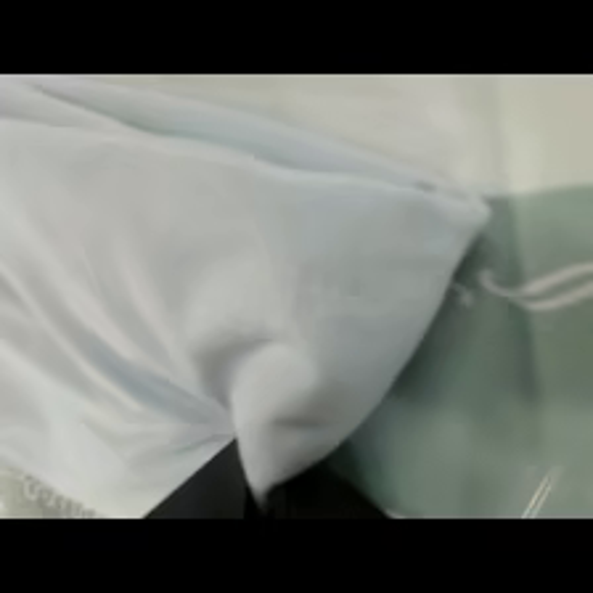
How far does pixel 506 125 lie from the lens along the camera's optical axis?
0.384ft

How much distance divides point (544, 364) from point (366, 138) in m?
0.06

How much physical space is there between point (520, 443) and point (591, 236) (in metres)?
0.05

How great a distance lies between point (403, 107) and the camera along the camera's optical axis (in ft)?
0.43

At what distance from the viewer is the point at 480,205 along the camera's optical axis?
4.99 inches

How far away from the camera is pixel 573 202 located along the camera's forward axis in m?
0.12

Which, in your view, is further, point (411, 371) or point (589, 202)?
point (411, 371)

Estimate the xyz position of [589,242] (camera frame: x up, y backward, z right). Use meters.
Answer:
(0.017, -0.116, 0.063)

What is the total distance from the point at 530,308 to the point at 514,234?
16mm

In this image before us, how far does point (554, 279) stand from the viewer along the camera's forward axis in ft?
0.40

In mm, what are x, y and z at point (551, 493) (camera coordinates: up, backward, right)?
(-39, -144, 69)

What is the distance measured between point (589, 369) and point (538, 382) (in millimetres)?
11

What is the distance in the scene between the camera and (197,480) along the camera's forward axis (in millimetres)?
153

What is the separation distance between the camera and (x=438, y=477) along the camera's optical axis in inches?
6.44

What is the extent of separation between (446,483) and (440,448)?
0.01 meters

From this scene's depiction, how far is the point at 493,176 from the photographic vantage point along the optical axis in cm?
12.3

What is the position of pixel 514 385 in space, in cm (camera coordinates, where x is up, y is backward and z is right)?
(-1.3, -13.8, 5.9)

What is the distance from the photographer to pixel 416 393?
0.16m

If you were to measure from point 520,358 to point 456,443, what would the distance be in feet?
0.10
